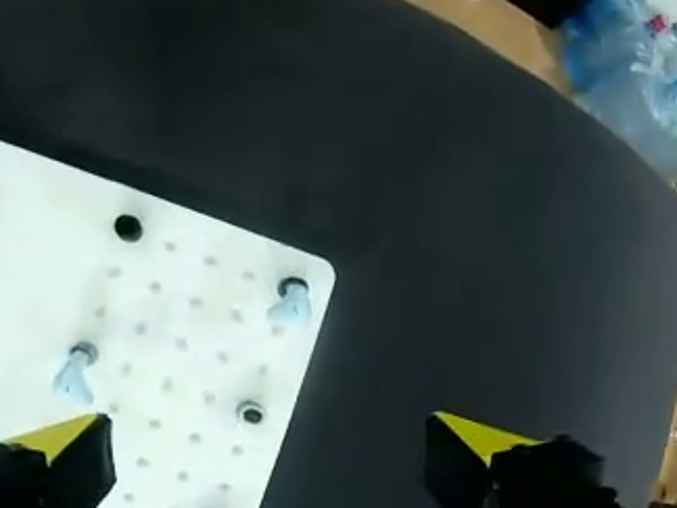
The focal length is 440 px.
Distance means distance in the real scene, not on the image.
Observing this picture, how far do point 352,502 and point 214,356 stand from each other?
107 millimetres

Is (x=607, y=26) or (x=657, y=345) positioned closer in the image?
(x=657, y=345)

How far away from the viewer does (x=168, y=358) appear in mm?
182

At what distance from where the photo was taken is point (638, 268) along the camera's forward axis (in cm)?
31.3

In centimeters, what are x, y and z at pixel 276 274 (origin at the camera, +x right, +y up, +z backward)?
(-2.9, -1.0, -20.5)

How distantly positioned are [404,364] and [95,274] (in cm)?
15.9

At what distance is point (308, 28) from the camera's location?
0.788ft

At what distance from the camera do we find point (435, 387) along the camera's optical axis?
230 millimetres

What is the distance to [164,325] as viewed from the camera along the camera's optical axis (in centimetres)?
18.3

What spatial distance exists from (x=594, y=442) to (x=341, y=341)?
22.4 cm

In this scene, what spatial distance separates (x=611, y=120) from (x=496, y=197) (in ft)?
4.483

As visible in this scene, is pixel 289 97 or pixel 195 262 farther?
pixel 289 97

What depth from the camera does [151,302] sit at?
18.3cm

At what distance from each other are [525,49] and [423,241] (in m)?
1.506

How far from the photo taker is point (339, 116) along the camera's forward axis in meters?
0.236

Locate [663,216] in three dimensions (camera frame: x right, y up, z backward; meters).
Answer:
(0.318, 0.038, -0.343)

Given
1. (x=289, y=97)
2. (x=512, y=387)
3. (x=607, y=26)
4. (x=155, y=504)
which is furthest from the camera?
(x=607, y=26)

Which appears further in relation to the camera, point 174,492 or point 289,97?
point 289,97

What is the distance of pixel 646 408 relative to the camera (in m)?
0.301

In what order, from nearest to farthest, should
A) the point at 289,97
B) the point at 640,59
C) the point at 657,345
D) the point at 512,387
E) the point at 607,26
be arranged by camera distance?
1. the point at 289,97
2. the point at 512,387
3. the point at 657,345
4. the point at 640,59
5. the point at 607,26

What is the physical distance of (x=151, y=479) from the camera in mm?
169

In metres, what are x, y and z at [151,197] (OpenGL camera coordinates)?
(-0.086, 0.027, -0.190)

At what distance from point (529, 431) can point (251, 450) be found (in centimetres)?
17.7
